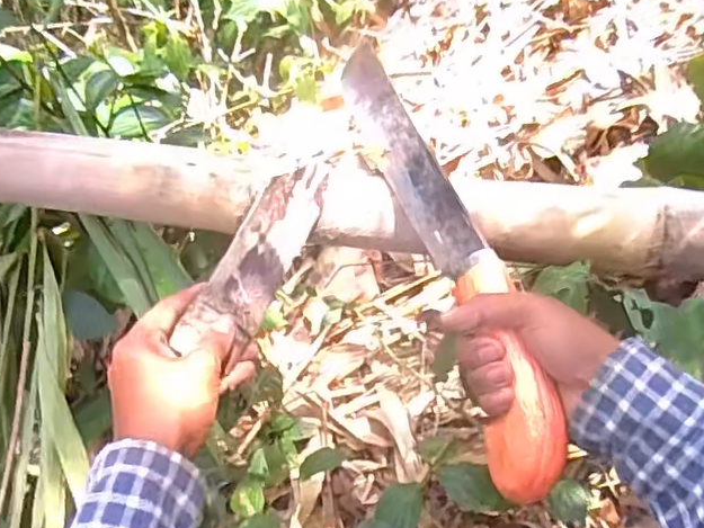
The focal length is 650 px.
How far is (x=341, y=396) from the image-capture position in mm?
1129

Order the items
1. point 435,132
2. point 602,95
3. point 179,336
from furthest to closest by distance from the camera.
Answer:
point 435,132 → point 602,95 → point 179,336

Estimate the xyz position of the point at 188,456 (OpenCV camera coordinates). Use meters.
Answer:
(-0.094, 0.112, 0.386)

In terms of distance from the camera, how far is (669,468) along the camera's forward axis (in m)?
0.359

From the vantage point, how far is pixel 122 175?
569 mm

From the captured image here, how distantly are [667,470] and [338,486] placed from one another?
2.247ft

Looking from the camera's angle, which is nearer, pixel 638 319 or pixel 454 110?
pixel 638 319

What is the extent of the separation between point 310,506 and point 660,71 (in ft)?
2.805

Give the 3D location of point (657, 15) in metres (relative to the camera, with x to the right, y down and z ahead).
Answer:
(0.564, -0.460, 1.178)

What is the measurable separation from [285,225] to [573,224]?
224 mm

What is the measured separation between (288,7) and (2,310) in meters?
1.270

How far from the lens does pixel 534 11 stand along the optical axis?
1.470 m

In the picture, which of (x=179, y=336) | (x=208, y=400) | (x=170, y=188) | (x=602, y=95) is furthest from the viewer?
(x=602, y=95)

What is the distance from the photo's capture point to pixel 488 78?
4.759 ft

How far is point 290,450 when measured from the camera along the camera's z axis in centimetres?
102.6

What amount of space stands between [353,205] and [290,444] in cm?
59.8

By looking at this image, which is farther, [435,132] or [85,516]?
[435,132]

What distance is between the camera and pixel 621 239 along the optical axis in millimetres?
494

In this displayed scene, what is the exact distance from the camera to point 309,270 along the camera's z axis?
3.969ft

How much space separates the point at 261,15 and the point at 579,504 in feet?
5.237

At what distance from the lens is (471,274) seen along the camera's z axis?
17.47 inches

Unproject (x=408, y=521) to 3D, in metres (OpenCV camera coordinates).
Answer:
(0.057, 0.260, 0.663)

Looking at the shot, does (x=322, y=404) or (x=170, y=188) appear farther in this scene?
(x=322, y=404)
